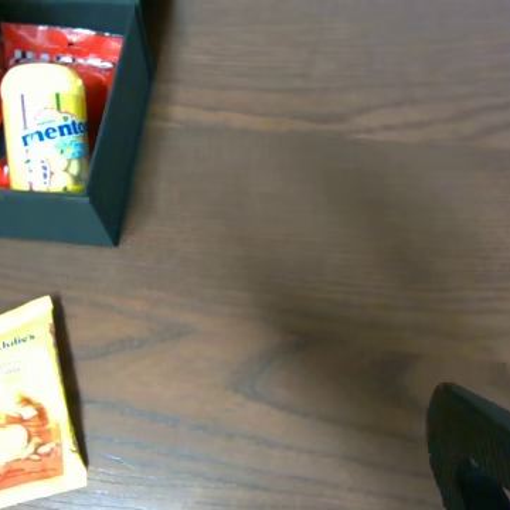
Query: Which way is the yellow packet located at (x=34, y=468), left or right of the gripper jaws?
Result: left
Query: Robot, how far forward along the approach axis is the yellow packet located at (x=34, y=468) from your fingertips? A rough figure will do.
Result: approximately 0.13 metres
